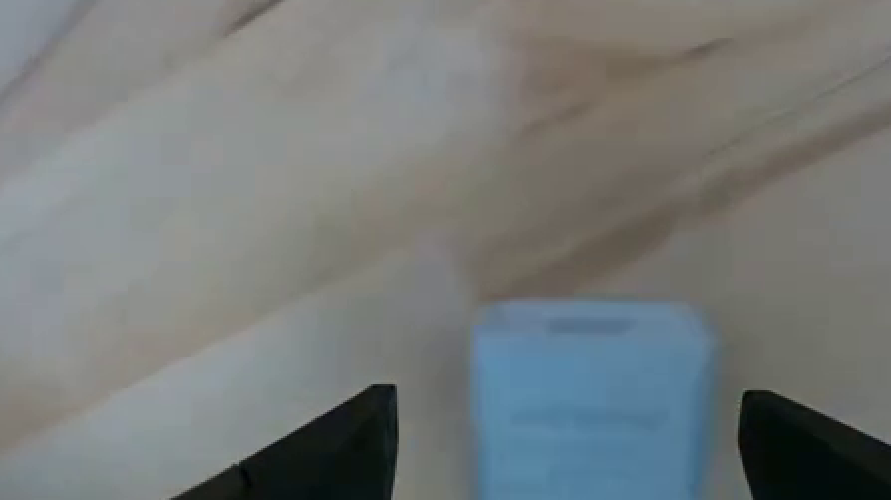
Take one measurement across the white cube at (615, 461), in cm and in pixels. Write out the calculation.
Physical size ≈ 3.2 cm
Edge pixels: (478, 456), (701, 465)
Apparent size = √((701 − 478)² + (465 − 456)²) = 223 px
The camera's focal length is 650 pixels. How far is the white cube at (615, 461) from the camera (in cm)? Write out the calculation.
Depth = focal length × physical size ÷ apparent size = 650 × 3.2 ÷ 223 = 9.3 cm
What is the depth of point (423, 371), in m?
0.119
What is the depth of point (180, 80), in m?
0.109
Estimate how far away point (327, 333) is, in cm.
11.9
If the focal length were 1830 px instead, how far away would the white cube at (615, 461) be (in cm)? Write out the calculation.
Depth = focal length × physical size ÷ apparent size = 1830 × 3.2 ÷ 223 = 26.3 cm
